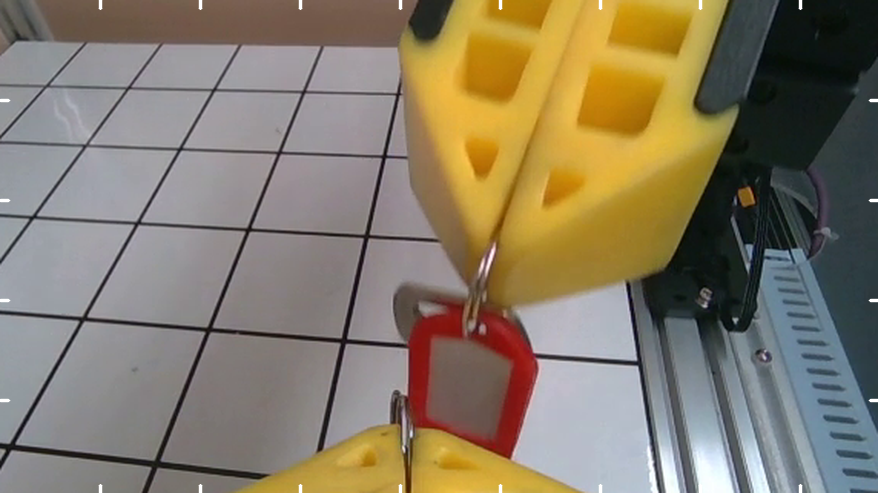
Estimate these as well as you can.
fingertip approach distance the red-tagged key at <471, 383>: 12 mm
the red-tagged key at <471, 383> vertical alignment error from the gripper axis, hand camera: up: 6 mm
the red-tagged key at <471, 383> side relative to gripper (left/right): right
